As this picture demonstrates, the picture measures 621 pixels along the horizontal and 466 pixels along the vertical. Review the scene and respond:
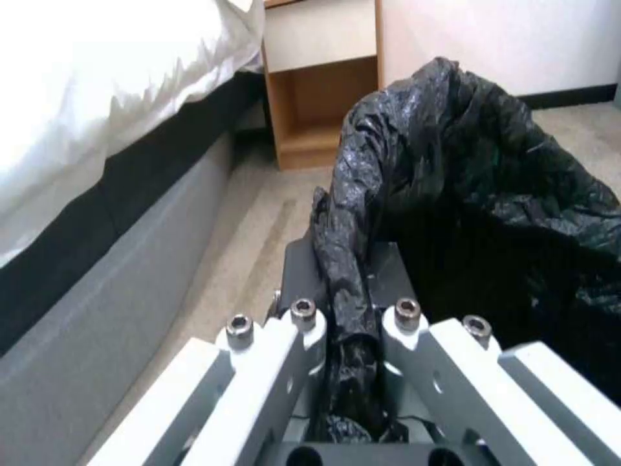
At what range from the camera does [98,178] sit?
0.50 meters

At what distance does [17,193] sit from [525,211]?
49.3cm

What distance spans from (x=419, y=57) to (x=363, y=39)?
15.21 inches

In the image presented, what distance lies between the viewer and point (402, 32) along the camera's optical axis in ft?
4.01

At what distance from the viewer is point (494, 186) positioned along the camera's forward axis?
0.569 ft

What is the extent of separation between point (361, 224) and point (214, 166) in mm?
938

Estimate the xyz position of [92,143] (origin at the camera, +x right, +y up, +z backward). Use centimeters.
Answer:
(-31.4, 9.8, -44.9)

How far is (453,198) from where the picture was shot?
0.17 m

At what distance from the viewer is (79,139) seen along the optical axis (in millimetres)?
424

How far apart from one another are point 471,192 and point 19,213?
1.554 feet

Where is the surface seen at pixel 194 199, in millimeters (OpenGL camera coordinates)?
(-299, 69, -800)

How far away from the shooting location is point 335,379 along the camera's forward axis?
95 mm

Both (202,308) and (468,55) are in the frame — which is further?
(468,55)

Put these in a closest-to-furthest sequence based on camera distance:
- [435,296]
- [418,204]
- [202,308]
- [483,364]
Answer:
[483,364] < [418,204] < [435,296] < [202,308]

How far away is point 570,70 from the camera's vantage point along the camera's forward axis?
115.5cm

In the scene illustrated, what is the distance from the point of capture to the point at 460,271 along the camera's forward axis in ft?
0.61

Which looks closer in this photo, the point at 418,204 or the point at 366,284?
the point at 366,284

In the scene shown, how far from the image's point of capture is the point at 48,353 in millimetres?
430

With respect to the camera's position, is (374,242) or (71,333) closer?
(374,242)

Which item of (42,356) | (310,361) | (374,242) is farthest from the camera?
(42,356)

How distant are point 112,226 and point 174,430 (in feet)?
1.94

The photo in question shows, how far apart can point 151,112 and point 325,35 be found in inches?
23.91

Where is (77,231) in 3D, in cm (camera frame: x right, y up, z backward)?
(-36.4, 0.4, -48.5)
